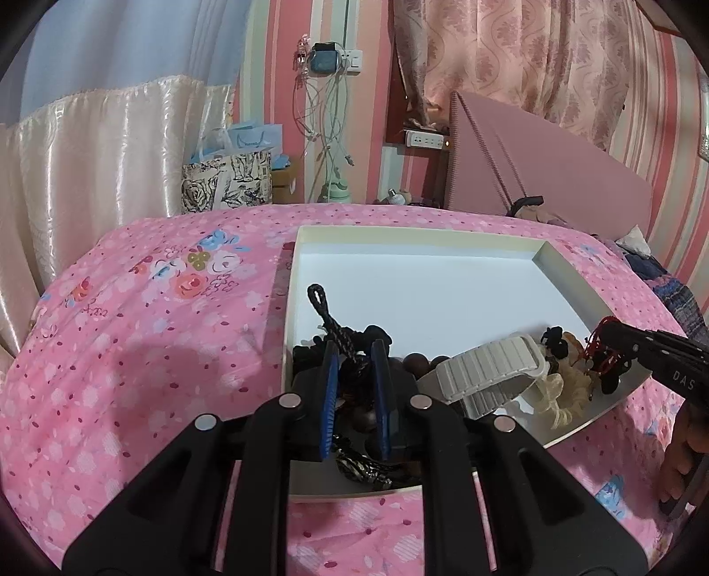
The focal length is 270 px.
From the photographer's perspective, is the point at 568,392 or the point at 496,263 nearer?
the point at 568,392

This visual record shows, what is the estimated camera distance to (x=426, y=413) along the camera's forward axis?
71mm

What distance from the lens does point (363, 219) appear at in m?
0.36

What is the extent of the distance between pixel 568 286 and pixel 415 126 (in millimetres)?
855

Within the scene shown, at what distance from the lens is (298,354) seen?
16.8cm

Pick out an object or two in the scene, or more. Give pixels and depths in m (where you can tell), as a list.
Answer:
- pink floral bedspread (133,355): 0.155 m
- black braided cord (339,335)
- white tray (443,235): 0.290 m
- grey-white ribbed strap (492,368): 0.110 m

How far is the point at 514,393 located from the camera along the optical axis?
12.8 centimetres

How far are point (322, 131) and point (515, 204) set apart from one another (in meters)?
0.81

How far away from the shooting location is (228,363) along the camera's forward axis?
172mm

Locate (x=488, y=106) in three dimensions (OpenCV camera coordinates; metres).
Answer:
(0.504, -0.664, 0.780)

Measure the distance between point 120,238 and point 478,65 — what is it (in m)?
1.21

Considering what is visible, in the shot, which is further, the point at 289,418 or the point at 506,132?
the point at 506,132

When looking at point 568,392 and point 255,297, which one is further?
point 255,297

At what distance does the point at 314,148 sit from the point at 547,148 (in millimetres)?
995

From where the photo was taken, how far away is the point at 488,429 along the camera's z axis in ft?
0.21

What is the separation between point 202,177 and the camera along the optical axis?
0.51m

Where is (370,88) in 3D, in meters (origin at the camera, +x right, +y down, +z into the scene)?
(0.056, -0.682, 0.783)

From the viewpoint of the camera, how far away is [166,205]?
0.40 metres
